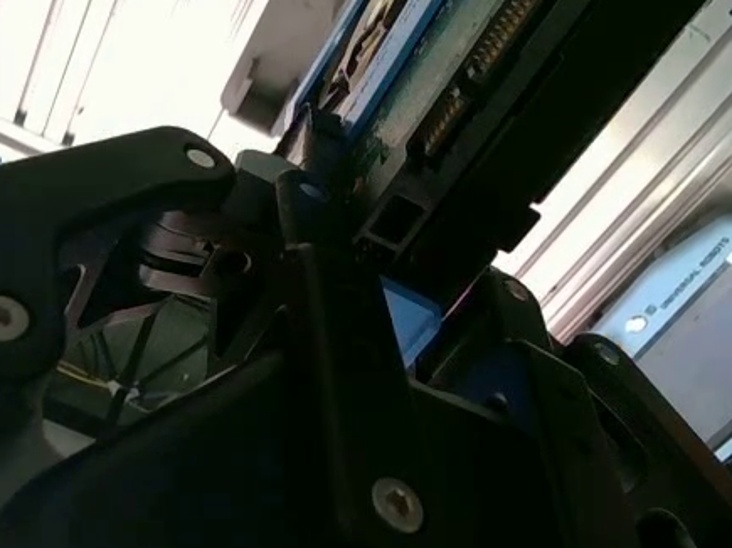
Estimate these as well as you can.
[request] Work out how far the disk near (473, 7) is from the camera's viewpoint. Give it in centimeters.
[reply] Around 11.2 cm
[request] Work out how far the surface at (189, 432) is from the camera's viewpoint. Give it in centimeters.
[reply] Around 7.0 cm
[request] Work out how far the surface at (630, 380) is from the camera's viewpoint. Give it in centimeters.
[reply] Around 12.0 cm
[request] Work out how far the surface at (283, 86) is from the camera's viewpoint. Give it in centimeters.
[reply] Around 49.1 cm
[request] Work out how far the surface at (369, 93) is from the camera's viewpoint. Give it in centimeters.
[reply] Around 14.2 cm
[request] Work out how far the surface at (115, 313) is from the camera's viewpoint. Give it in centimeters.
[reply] Around 10.2 cm
